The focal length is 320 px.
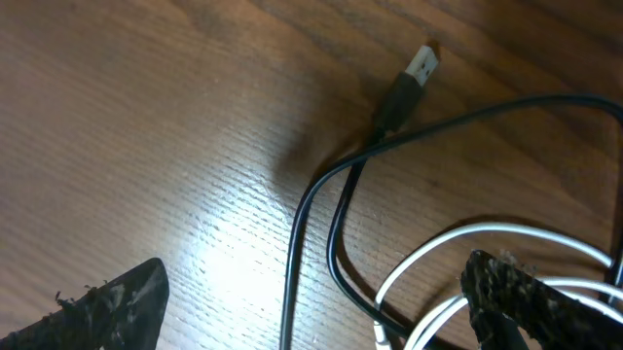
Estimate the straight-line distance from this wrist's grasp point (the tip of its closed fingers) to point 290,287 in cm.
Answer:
6.1

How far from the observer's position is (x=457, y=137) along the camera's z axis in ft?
0.435

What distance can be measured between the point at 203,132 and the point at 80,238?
0.302 feet

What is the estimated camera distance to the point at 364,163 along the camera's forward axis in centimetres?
13.9

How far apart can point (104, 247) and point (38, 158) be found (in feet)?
0.187

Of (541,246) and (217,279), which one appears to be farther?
(217,279)

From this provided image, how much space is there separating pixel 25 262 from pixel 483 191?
0.238m

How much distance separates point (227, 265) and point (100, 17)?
0.132m

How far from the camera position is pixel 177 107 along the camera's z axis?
0.484 feet

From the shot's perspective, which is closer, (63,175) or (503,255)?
(503,255)

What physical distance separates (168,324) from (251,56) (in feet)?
0.470

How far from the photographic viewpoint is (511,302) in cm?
7.7

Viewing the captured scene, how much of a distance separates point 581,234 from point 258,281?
14.4 centimetres

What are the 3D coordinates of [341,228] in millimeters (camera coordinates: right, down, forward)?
(15, 25, 146)

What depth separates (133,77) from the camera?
0.148 meters

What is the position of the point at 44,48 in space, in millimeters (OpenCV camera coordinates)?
(-129, -61, 152)

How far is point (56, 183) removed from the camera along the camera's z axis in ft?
0.534

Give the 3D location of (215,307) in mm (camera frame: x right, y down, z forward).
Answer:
(-48, 69, 161)

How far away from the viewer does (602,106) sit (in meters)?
0.122

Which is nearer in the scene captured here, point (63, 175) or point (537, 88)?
point (537, 88)

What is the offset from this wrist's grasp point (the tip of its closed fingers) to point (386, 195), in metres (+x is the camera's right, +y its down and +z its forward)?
(0.035, -0.025, 0.046)

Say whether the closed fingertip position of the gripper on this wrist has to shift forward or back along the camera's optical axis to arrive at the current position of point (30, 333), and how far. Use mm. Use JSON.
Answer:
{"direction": "back", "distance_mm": 37}

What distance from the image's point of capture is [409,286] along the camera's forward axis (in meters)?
0.145

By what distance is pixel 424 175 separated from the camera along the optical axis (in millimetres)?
137

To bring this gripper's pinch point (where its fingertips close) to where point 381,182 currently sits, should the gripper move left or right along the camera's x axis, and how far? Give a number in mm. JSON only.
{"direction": "right", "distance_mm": 32}
